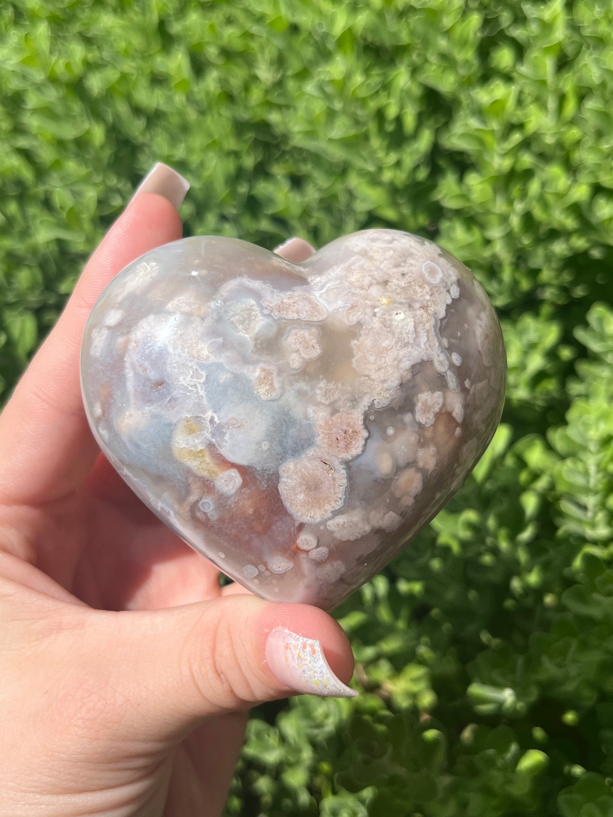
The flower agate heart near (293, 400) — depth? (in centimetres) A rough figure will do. I'd estimate 22 cm.
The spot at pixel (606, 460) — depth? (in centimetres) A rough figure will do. I'd estimate 28 cm.
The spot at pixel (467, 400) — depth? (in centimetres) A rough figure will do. I'd estimate 23 cm.
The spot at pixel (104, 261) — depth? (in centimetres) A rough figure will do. I'd estimate 28 cm.
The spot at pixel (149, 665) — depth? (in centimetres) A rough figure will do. I'd estimate 22 cm.
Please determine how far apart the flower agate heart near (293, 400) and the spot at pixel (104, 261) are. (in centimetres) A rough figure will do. Around 9 cm, point to point.
